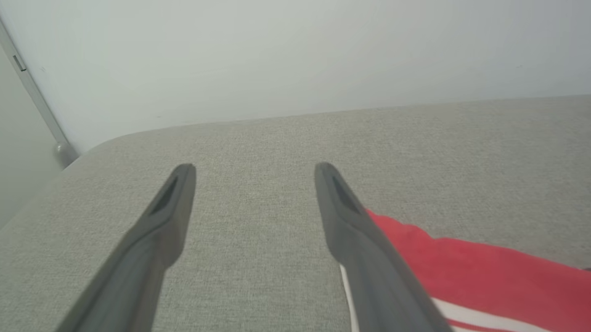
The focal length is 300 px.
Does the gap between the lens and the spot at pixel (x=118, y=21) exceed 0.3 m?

Yes.

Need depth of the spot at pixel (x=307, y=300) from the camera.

Approximately 0.207 m.

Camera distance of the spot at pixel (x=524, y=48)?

Approximately 0.573 m.

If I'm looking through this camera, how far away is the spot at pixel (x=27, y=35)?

Approximately 0.583 m.

